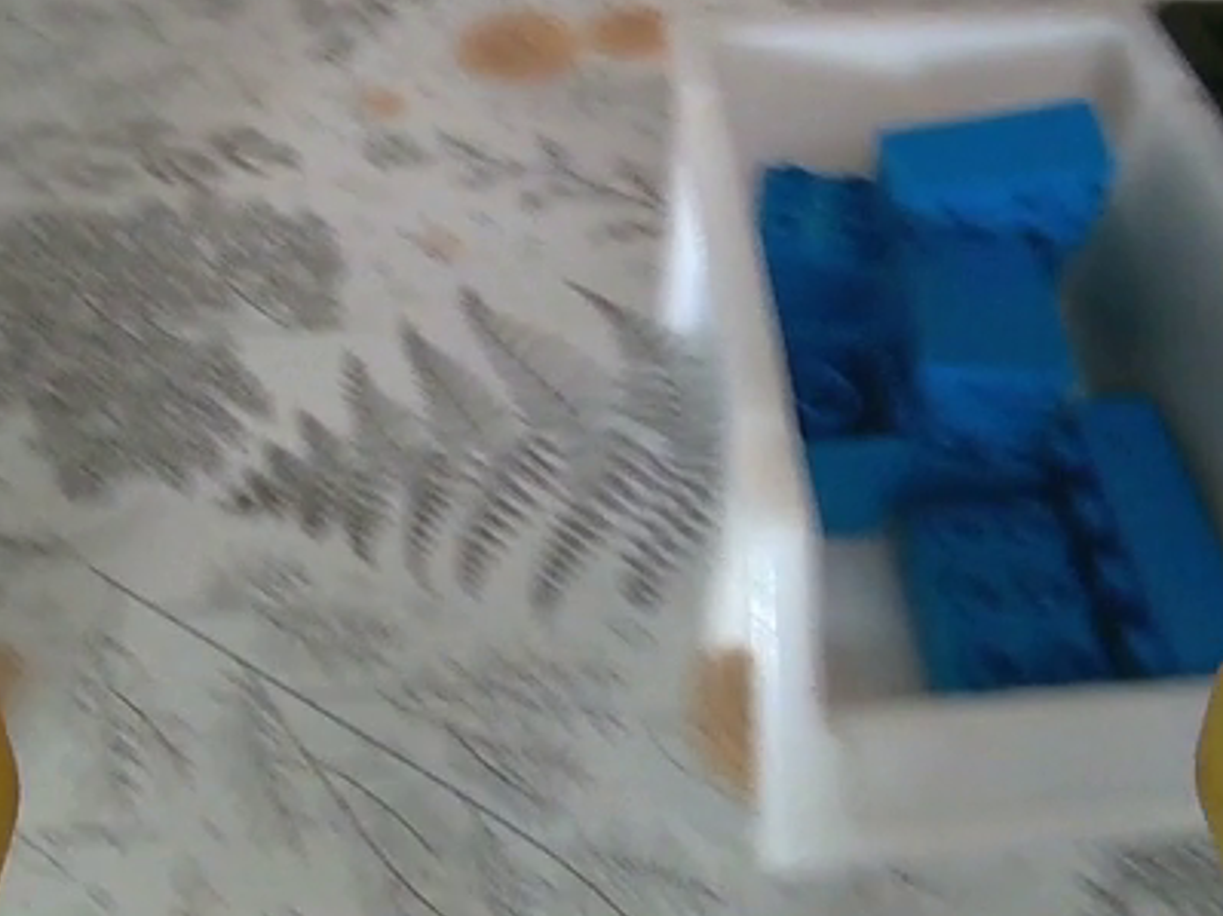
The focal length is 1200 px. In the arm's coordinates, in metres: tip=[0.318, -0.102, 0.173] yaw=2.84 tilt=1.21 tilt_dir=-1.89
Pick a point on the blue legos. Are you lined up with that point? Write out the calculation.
Blue legos: at (985, 402)
Going straight down, the gripper lands: below the picture
Gap right in the picture: about 0.086 m
Gap up in the picture: about 0.118 m
Picture right, in the arm's axes = (cos(yaw), sin(yaw)) = (cos(2.84), sin(2.84)) = (-0.955, 0.297)
Picture up, in the arm's axes = (-sin(yaw), cos(yaw)) = (-0.297, -0.955)
Move = gap right * picture right + gap up * picture up = 0.086 * (-0.955, 0.297) + 0.118 * (-0.297, -0.955) = (-0.117, -0.087) m
Goal = tip + move = (0.318, -0.102) + (-0.117, -0.087) = (0.201, -0.189) m
Distance to move = sqrt((-0.117)^2 + (-0.087)^2) = 0.146 m
Lined up (within 0.02 m)? 0.146 >= 0.02, so no
